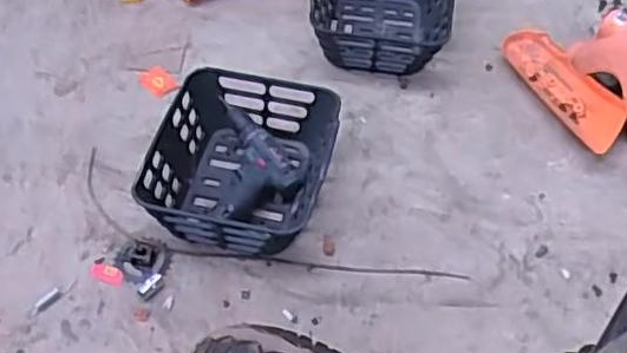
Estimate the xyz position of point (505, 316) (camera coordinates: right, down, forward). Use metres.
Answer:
(0.296, 0.216, 1.148)

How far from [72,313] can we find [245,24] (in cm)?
78.5

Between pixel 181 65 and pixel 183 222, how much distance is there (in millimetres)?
450

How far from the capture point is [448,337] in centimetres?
112.6

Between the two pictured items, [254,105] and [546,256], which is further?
[254,105]

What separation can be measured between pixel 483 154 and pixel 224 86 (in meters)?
0.499

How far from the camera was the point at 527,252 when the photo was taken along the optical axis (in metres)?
1.247

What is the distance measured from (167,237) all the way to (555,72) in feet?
2.863

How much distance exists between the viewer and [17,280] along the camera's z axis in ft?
3.785

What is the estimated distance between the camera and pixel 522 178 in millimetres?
1370

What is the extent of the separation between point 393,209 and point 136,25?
0.736 metres

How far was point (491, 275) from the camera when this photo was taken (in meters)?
1.201

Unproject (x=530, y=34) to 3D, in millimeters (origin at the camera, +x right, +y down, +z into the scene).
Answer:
(472, -308, 1624)

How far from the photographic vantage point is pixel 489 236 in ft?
4.130

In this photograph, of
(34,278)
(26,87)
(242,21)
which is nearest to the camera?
(34,278)

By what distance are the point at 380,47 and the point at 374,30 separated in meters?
0.108

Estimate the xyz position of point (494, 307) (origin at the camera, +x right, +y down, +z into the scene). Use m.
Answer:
(0.281, 0.204, 1.160)

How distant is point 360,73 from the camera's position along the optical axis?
1.518m

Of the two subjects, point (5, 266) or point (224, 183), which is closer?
point (5, 266)

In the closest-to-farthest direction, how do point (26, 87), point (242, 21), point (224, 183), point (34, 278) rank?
1. point (34, 278)
2. point (224, 183)
3. point (26, 87)
4. point (242, 21)

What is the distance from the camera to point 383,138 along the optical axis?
1418 millimetres

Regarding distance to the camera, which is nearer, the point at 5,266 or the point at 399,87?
the point at 5,266

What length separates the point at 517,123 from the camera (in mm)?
1470
